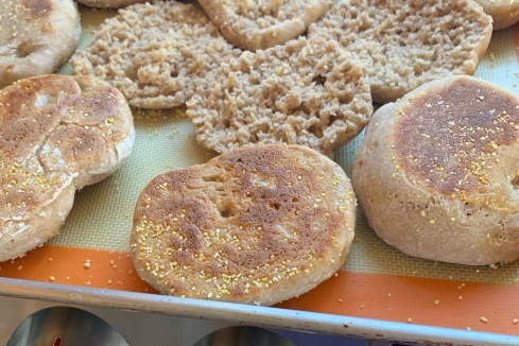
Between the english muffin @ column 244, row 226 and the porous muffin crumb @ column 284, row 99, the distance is 4 inches.
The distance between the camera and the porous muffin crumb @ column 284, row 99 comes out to 19 inches.
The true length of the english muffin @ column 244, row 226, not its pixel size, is 4 inches.
